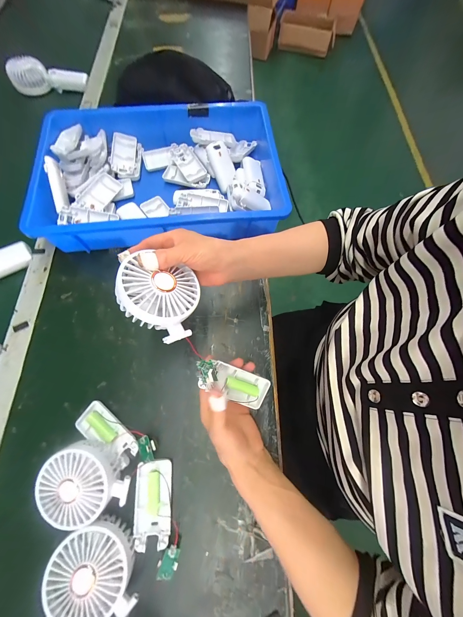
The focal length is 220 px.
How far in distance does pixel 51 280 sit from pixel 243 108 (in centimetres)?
50.5

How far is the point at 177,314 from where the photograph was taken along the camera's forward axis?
0.234 m

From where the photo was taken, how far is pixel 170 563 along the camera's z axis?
0.267m

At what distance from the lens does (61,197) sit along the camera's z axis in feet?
1.296

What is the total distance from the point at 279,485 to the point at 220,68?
1487mm

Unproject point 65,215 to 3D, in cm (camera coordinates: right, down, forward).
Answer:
(-29.8, -16.6, 40.0)

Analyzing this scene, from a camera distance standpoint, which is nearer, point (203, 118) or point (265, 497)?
point (265, 497)

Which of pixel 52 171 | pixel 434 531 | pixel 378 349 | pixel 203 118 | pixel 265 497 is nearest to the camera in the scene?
pixel 434 531

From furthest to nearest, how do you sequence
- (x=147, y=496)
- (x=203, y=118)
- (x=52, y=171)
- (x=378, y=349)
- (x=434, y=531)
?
1. (x=203, y=118)
2. (x=52, y=171)
3. (x=147, y=496)
4. (x=378, y=349)
5. (x=434, y=531)

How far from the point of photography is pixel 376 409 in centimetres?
21.3

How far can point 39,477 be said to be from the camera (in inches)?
10.42

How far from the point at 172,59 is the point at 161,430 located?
0.753 m

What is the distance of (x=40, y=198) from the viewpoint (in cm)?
37.5

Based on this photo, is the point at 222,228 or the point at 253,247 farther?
the point at 222,228

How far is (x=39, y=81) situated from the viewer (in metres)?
0.598

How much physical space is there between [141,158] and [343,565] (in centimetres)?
72.6

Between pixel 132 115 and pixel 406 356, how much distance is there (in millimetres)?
640

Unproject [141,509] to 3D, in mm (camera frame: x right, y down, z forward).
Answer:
(-116, 259, 287)

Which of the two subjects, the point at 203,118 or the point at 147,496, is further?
the point at 203,118

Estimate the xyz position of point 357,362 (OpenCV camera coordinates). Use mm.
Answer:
(135, 57, 238)

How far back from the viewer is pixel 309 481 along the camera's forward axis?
0.375 m

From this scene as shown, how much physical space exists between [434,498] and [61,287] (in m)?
0.539

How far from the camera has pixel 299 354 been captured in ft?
1.560
